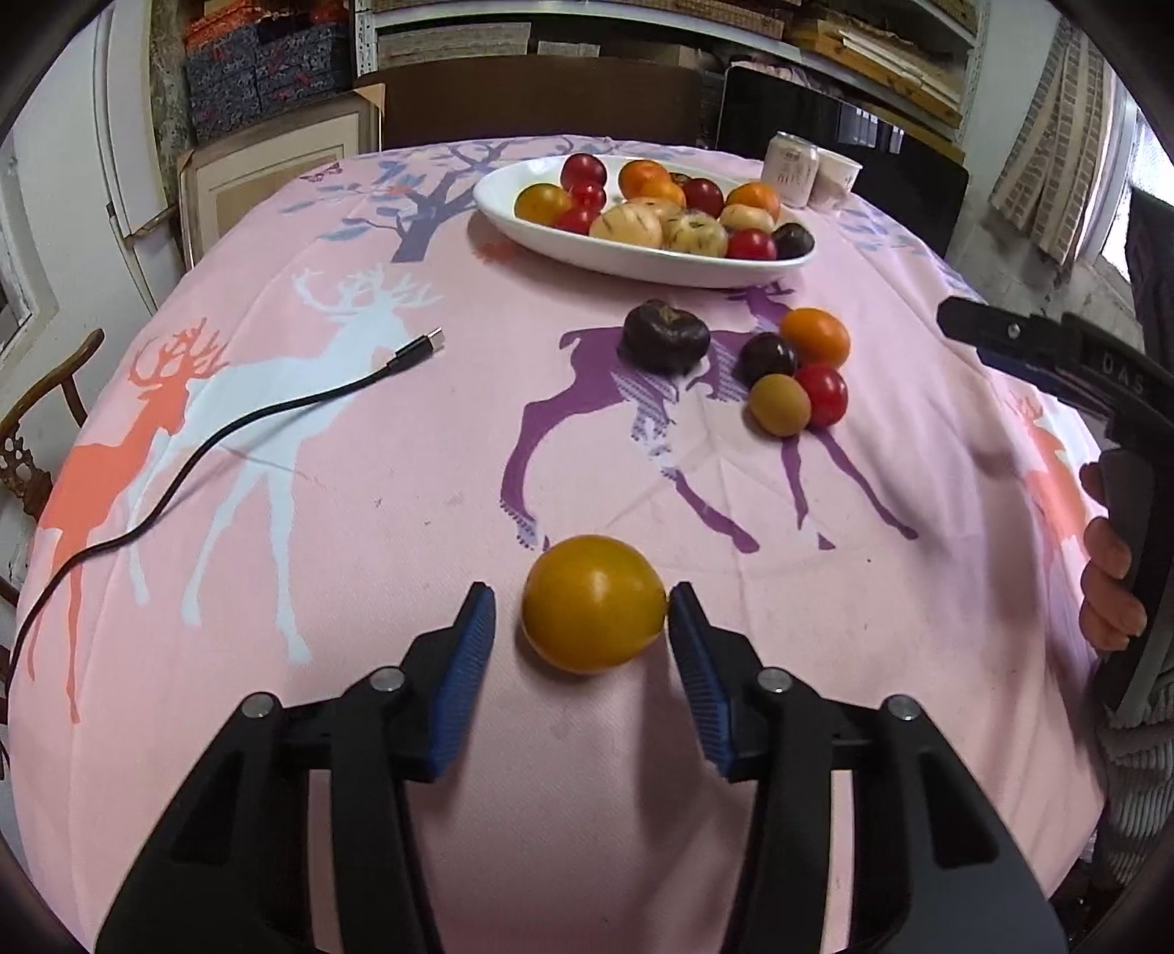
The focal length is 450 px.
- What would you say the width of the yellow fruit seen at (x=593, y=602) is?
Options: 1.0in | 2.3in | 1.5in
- 1.5in
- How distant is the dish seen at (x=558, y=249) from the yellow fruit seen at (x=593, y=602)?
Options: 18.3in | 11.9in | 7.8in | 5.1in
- 7.8in
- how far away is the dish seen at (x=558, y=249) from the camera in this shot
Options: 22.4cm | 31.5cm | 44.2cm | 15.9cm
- 22.4cm
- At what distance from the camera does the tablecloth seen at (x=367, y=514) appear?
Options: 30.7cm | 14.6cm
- 14.6cm
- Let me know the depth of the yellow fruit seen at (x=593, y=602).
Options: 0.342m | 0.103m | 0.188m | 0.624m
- 0.103m
